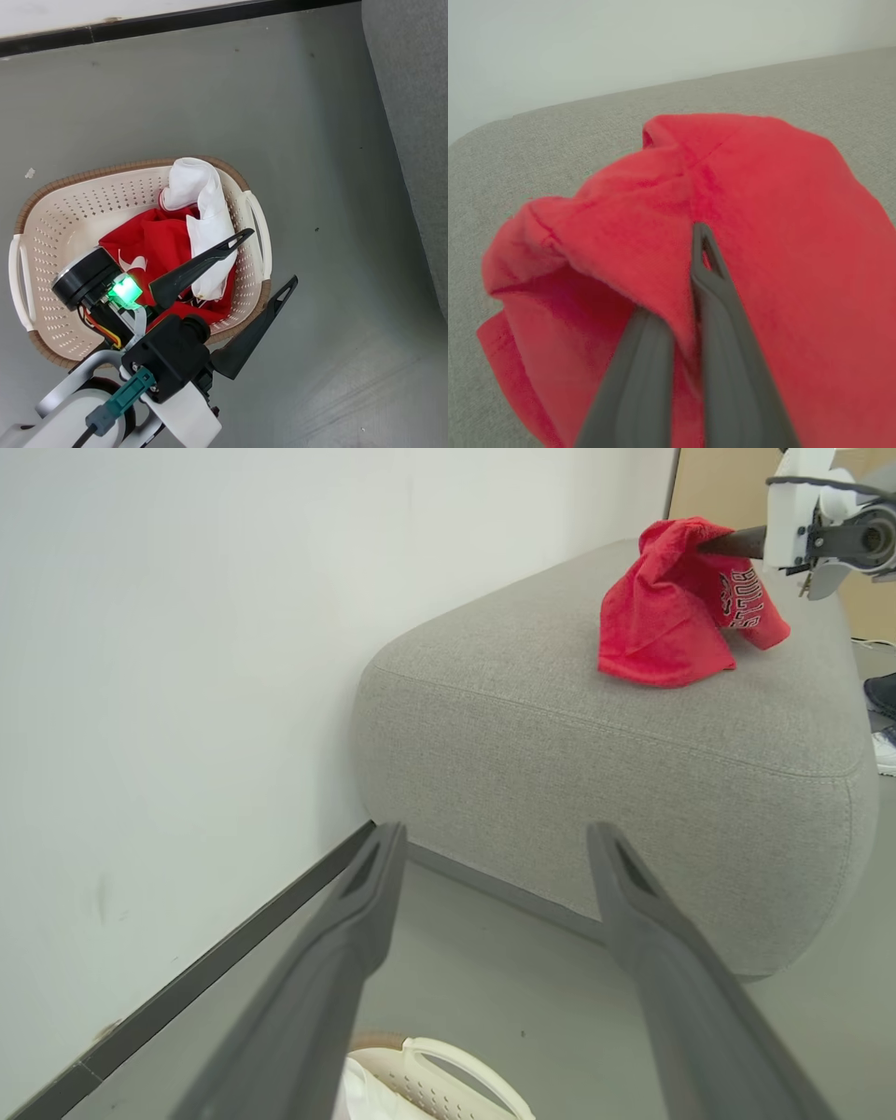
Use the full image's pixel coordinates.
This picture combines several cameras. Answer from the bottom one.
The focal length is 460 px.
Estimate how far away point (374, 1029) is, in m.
0.500
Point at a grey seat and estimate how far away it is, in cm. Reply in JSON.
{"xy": [617, 729], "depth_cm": 41.0}
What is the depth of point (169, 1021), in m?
0.504
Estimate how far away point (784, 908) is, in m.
0.389
